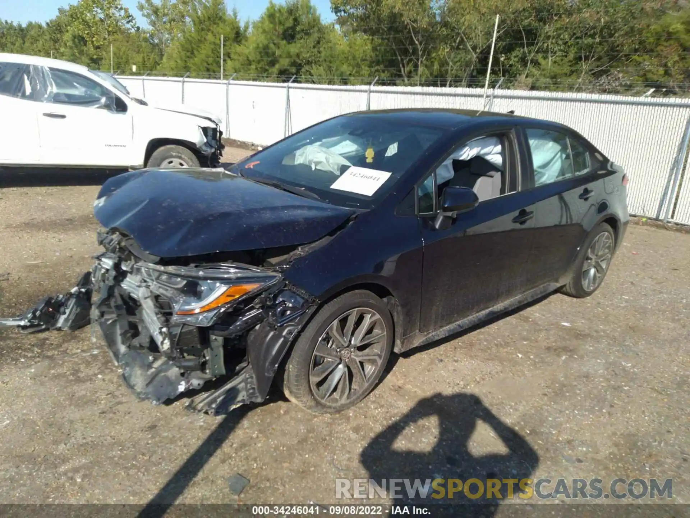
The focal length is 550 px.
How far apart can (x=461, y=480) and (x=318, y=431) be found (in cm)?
84

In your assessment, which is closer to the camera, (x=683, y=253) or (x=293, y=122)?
(x=683, y=253)

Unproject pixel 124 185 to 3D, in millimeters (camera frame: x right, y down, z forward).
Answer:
(-1462, -485, 3648)

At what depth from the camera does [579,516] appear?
2746 millimetres

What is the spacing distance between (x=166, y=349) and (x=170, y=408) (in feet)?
2.07

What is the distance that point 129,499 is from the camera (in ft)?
8.58

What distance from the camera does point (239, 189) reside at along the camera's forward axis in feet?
11.7

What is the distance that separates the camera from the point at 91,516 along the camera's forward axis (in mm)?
2506

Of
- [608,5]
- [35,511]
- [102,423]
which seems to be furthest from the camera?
[608,5]

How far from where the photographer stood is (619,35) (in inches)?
747

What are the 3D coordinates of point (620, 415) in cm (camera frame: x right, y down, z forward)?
(179, 101, 357)

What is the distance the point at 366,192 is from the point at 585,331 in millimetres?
2546

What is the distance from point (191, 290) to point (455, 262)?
5.76 ft

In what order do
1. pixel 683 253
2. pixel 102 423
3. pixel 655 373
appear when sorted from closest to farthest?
pixel 102 423
pixel 655 373
pixel 683 253

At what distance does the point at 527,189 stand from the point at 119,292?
2999 mm

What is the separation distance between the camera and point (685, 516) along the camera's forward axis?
9.09 feet

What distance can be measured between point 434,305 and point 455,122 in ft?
4.52

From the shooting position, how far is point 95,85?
8.45 m

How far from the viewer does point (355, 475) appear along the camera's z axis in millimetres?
2877

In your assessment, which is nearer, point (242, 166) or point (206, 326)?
point (206, 326)

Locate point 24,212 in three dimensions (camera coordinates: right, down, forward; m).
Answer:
(-4.25, -0.62, 7.30)

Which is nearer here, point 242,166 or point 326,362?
point 326,362

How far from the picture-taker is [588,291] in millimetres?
5379
